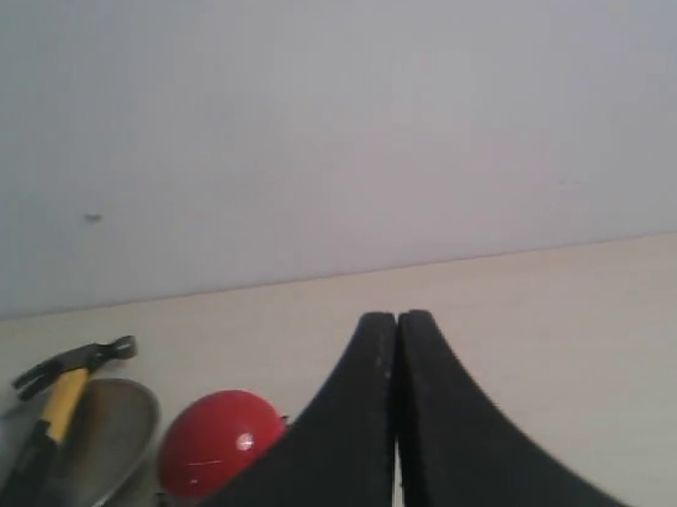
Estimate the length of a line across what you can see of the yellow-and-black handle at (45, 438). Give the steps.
True span ~ 2.7 cm
Endpoints: (32, 432), (60, 446)
Span in pixels = sqrt((60 - 32)**2 + (446 - 432)**2) = 31 px
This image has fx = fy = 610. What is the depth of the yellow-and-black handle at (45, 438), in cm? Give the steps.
Distance from the camera = focal length * true span / span in pixels = 610 * 2.7 / 31 = 53.1 cm
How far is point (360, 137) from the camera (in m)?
0.657
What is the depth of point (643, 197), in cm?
66.2
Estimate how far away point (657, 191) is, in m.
0.657
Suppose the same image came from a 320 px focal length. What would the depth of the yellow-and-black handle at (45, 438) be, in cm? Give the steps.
Distance from the camera = focal length * true span / span in pixels = 320 * 2.7 / 31 = 27.9 cm
